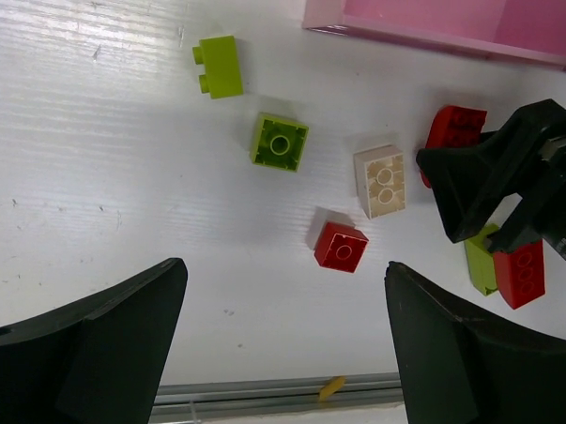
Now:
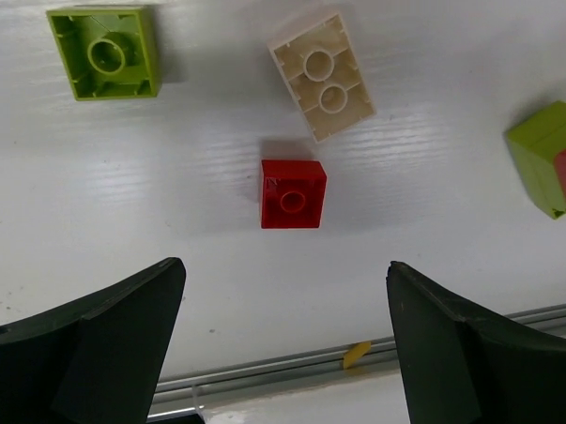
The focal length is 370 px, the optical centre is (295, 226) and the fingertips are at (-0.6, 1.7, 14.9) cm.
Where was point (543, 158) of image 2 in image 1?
[486, 253]
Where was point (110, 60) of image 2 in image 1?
[278, 146]
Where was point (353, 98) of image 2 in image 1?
[396, 198]
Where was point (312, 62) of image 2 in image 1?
[381, 174]
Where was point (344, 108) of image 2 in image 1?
[390, 202]
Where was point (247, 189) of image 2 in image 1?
[309, 240]
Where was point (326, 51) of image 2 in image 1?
[390, 170]
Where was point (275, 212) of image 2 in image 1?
[331, 257]
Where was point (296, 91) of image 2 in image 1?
[369, 187]
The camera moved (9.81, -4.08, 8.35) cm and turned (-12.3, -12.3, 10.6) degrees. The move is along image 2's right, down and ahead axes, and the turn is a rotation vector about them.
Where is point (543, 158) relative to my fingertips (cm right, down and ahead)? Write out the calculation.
Same point in image 1: (486, 253)
Lens distortion: small
Without the rotation = (486, 253) rotated by (12.3, 12.3, -10.6) degrees = (600, 121)
Shift in x = 600 - 543 = 57 px
Pixels from centre = 600 - 295 = 305 px
Depth = (focal length * move right - pixels from centre * move ahead) / shift = (370 * 9.81 - 305 * 8.35) / 57 = (3629.7 - 2546.75) / 57 = 1082.95 / 57 = 19.0 cm
Right of the camera ≈ 12.9 cm
Down from the camera ≈ -3.6 cm
From the fingertips = (right, down, depth) - fingertips = (12.9, -3.6, 19.0) - (-0.6, 1.7, 14.9) = (13.5, -5.3, 4.1) cm
Would the fingertips close on that exact spot? no
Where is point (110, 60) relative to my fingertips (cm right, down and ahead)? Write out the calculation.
Same point in image 1: (278, 146)
Lens distortion: small
Without the rotation = (278, 146) rotated by (12.3, 12.3, -10.6) degrees = (336, 54)
Shift in x = 336 - 110 = 226 px
Pixels from centre = 336 - 295 = 41 px
Depth = (focal length * move right - pixels from centre * move ahead) / shift = (370 * 9.81 - 41 * 8.35) / 226 = (3629.7 - 342.35) / 226 = 3287.35 / 226 = 14.5 cm
Right of the camera ≈ -7.3 cm
Down from the camera ≈ -6.7 cm
From the fingertips = (right, down, depth) - fingertips = (-7.3, -6.7, 14.5) - (-0.6, 1.7, 14.9) = (-6.7, -8.4, -0.4) cm
Would the fingertips close on that exact spot? no
